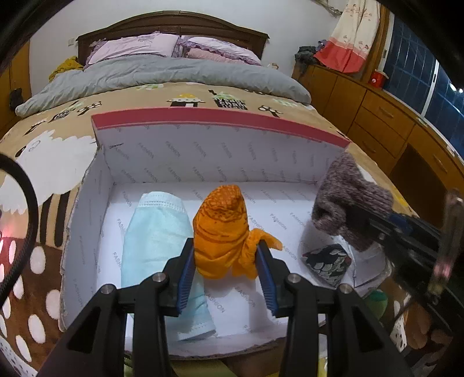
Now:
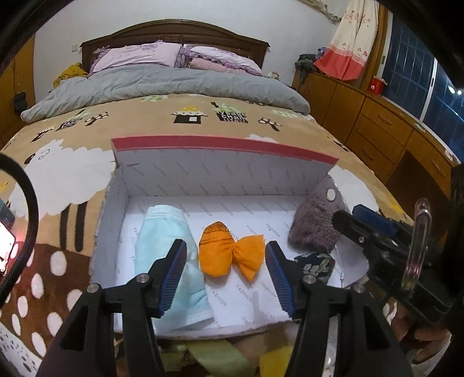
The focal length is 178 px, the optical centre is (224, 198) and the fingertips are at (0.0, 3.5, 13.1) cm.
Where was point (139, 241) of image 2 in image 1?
[128, 235]
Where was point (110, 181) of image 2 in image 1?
[90, 165]
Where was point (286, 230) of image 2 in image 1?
[294, 222]
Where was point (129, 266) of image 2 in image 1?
[112, 263]
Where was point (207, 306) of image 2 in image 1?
[207, 315]
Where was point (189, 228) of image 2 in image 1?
[188, 220]
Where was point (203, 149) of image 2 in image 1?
[197, 124]
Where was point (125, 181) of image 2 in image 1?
[109, 166]
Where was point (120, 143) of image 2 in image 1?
[101, 119]
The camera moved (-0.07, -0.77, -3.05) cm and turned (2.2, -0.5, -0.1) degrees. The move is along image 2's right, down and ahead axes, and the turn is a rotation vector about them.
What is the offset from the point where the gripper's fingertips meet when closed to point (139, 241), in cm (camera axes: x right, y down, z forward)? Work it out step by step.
Same point in image 1: (128, 235)
Lens distortion: too large to triangulate
Estimated depth ≈ 15.7 cm
Right of the camera ≈ -8.4 cm
Down from the camera ≈ 4.3 cm
Offset = (right, down, depth) - fingertips = (-8.4, 4.3, 15.7) - (0.0, 3.5, 13.1) = (-8.4, 0.8, 2.6) cm
Between the fingers? no
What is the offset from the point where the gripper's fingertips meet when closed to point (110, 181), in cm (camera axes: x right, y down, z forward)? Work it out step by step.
Same point in image 1: (90, 165)
Lens distortion: too large to triangulate
Estimated depth ≈ 15.4 cm
Right of the camera ≈ -11.6 cm
Down from the camera ≈ -1.7 cm
Offset = (right, down, depth) - fingertips = (-11.6, -1.7, 15.4) - (0.0, 3.5, 13.1) = (-11.6, -5.2, 2.3) cm
Between the fingers? no
